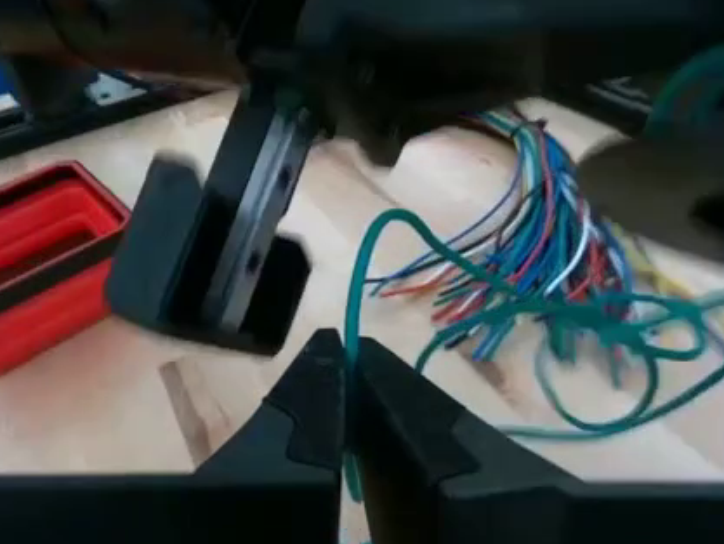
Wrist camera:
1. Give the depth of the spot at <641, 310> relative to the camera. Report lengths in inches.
approximately 10.9 in
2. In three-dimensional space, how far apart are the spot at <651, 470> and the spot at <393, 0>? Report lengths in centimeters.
approximately 20.3 cm
